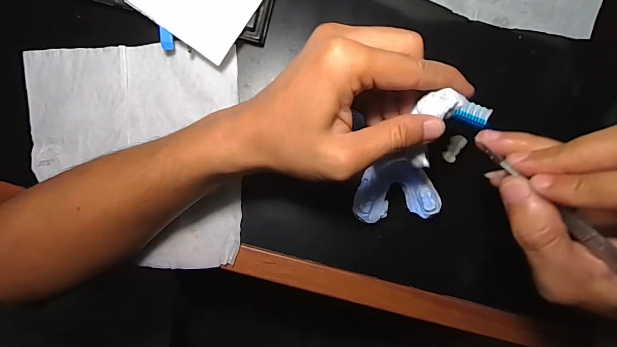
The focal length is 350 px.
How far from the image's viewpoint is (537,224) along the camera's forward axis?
171 mm

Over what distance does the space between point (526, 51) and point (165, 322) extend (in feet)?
2.181

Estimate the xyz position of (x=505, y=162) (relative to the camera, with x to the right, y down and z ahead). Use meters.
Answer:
(0.107, -0.006, 0.191)

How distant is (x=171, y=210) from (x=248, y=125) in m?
0.091

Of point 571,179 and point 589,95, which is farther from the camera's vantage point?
point 589,95

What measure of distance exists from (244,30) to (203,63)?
4.4 centimetres

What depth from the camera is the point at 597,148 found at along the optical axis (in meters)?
0.162

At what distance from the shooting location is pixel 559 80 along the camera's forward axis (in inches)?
11.81

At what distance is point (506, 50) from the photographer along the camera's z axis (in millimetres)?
305

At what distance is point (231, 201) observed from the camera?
11.46 inches

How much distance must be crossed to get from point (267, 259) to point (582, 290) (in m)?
0.208

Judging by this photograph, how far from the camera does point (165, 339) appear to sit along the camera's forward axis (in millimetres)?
638

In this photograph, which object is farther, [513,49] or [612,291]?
[513,49]

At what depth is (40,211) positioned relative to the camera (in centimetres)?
21.6

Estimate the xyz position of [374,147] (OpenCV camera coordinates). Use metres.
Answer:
(0.037, -0.014, 0.196)

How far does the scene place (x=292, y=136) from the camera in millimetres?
196

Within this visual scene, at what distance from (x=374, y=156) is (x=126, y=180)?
15.1 centimetres

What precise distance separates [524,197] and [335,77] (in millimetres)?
114

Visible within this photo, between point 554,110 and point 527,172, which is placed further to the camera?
point 554,110

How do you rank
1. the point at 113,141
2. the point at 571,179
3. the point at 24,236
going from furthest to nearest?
the point at 113,141
the point at 24,236
the point at 571,179

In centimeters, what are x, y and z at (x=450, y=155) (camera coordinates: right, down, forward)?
(11.8, -1.5, 29.4)

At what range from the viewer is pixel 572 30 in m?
0.294

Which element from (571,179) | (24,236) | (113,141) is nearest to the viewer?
(571,179)
